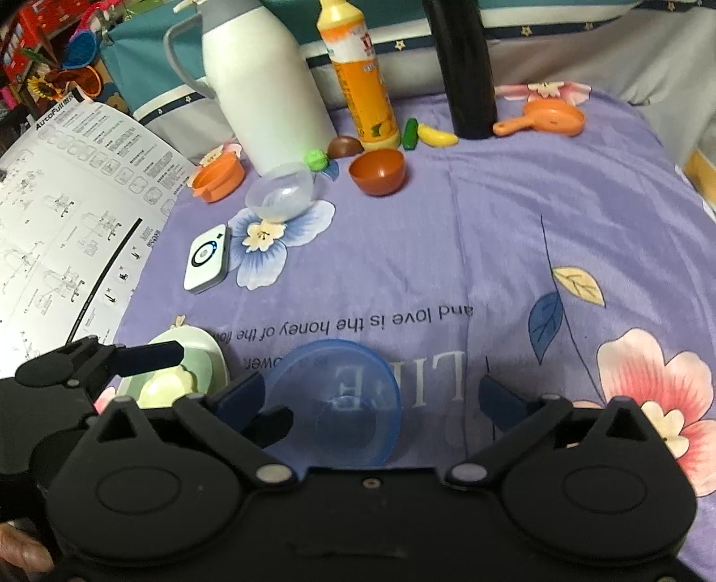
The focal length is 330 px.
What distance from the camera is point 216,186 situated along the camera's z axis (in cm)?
47.1

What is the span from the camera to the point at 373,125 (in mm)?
389

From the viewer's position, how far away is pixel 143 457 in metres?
0.05

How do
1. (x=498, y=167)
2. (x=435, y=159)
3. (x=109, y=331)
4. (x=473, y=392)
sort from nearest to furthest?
(x=473, y=392) < (x=498, y=167) < (x=435, y=159) < (x=109, y=331)

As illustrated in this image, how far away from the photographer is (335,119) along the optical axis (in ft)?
1.69

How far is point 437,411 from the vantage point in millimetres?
221

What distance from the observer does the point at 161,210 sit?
564 millimetres

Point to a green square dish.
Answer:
(197, 363)

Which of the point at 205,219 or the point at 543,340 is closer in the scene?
the point at 543,340

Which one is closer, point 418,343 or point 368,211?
point 418,343

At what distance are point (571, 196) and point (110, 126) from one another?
881mm

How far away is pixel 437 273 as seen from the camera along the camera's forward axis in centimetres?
29.2

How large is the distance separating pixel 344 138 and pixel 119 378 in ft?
1.52

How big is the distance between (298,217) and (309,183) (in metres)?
0.05

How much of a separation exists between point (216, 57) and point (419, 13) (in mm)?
280

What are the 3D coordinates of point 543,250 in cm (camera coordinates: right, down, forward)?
(15.6, -4.1, 27.0)

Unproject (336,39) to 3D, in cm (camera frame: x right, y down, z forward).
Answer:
(-3.8, -29.0, 29.3)

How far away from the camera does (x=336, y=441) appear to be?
22.7 cm

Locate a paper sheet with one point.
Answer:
(67, 215)
